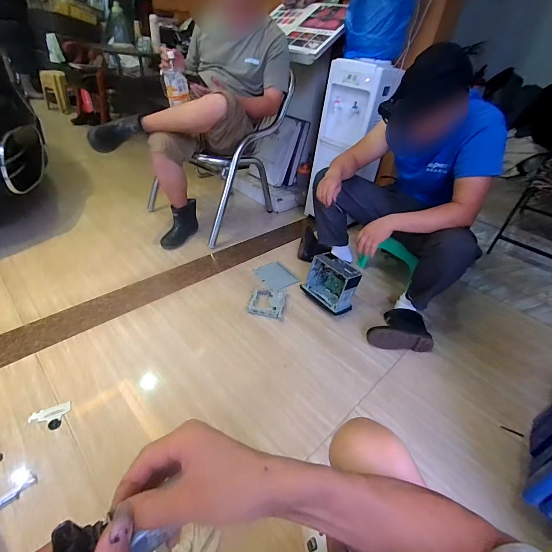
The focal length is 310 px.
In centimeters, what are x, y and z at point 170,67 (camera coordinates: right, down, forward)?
(-42.9, -84.6, 126.7)

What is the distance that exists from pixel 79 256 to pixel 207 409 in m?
0.984

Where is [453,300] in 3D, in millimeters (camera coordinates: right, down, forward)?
(769, 107, 1354)

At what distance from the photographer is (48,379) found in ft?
3.033

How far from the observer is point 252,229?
1655 millimetres

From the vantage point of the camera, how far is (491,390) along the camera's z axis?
1.013 m

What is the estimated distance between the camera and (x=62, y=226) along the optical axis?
1.548 metres

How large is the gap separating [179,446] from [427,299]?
974mm

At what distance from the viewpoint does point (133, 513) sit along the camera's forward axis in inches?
9.20

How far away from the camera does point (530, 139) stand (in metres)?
1.562

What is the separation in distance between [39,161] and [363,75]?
1.529 meters

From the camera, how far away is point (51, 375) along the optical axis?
3.070ft

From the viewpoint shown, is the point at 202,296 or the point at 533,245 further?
the point at 533,245

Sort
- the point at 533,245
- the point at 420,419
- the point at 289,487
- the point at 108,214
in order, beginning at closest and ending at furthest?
the point at 289,487 → the point at 420,419 → the point at 533,245 → the point at 108,214

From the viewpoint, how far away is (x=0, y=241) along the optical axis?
1387 millimetres

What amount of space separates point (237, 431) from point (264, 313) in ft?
1.438

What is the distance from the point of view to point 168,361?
100.9 cm

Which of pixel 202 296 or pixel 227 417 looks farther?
pixel 202 296

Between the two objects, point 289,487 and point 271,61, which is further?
point 271,61

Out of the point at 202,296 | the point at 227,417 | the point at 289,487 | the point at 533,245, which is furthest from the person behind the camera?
the point at 533,245

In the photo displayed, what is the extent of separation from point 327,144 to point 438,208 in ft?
2.611

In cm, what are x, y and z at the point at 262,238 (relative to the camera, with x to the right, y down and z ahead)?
(-7.3, -20.1, 166.7)

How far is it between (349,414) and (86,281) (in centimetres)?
112.9
